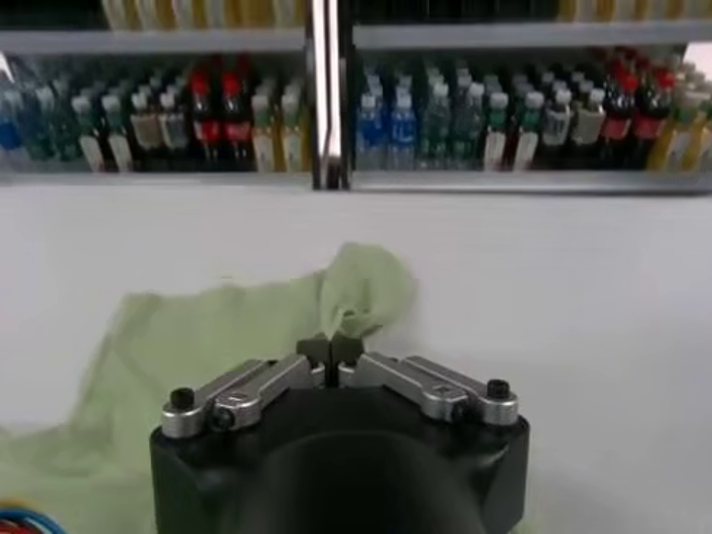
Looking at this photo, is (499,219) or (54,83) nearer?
(499,219)

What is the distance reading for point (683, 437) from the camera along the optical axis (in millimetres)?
199

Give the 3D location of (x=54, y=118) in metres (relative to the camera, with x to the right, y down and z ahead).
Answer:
(-0.724, -0.356, 1.128)

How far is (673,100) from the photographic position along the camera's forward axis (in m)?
1.090

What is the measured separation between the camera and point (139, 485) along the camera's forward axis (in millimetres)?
178

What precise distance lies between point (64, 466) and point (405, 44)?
1005mm

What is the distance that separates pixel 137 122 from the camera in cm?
112.2

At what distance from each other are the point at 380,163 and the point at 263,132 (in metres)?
0.290

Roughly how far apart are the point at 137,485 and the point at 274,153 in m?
1.065

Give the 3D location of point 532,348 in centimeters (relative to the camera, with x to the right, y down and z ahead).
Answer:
(8.5, 4.0, 23.4)

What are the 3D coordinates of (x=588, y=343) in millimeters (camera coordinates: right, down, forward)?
(114, 37, 238)

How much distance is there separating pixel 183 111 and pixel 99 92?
0.239m

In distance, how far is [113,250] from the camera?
0.959 feet

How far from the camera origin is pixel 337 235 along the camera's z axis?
0.994 ft

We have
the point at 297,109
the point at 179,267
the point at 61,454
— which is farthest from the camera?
the point at 297,109

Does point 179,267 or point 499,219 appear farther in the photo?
point 499,219

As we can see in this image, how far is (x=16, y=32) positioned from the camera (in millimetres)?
993

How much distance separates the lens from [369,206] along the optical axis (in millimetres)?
329

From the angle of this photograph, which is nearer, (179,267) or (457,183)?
(179,267)

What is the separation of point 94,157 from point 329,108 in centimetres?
61.4

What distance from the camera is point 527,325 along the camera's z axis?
247 millimetres

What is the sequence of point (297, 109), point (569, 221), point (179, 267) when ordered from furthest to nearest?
point (297, 109) → point (569, 221) → point (179, 267)
